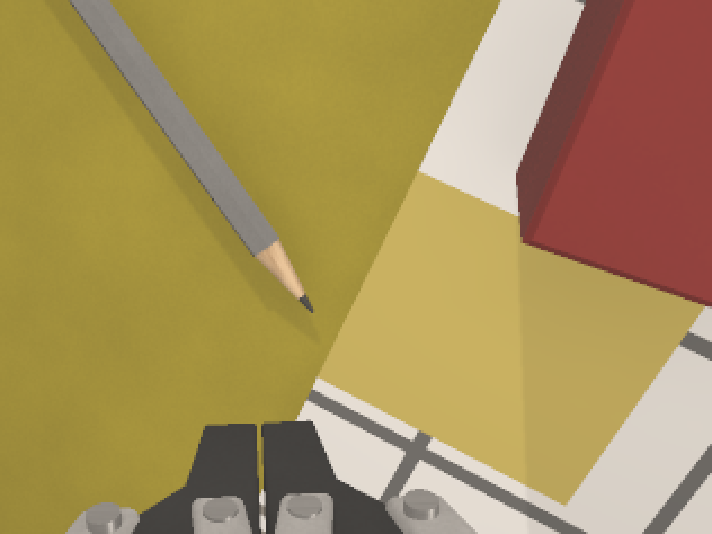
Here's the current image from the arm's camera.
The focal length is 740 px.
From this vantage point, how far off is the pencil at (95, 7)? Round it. 6 in
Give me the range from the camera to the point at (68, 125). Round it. 6 in
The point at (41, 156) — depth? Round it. 7 in
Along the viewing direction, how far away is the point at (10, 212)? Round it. 7 in
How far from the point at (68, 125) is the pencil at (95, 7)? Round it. 1 in
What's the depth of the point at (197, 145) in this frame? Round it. 6 in
